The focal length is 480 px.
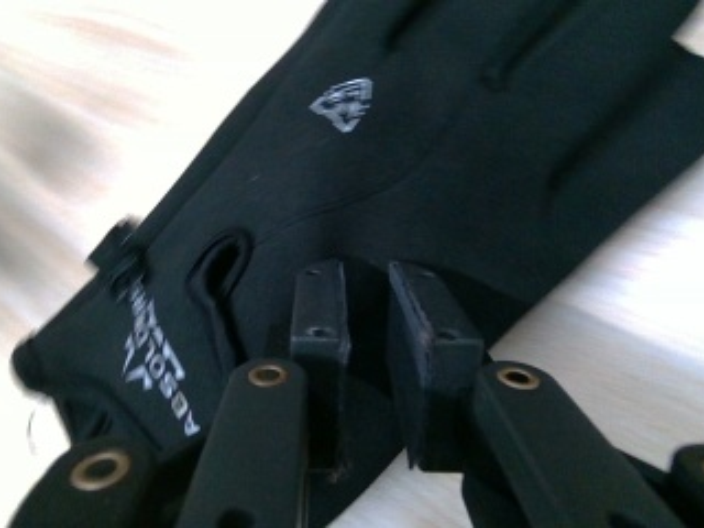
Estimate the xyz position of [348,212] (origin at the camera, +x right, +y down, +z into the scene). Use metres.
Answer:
(-0.001, -0.010, 0.097)

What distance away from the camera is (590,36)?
9.6 cm

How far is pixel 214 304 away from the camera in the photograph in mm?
95

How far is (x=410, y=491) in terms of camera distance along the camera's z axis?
0.114 m

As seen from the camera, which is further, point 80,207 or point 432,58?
point 80,207

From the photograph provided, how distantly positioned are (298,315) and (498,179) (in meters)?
0.049

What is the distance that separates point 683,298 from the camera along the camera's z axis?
11.2 cm

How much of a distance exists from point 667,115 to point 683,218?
34 millimetres

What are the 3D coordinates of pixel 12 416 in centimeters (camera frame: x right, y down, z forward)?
(-11.9, 5.4, 15.8)

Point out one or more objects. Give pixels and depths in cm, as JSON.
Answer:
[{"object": "glove", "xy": [467, 144], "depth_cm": 9.8}]

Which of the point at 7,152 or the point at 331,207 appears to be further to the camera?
the point at 7,152

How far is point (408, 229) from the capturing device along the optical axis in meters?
0.096

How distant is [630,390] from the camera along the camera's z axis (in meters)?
0.110

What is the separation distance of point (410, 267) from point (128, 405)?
0.065 m

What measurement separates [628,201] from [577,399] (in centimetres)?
4.6

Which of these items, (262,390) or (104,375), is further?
(104,375)

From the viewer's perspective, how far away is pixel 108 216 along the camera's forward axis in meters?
0.169

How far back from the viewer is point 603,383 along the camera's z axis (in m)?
0.112
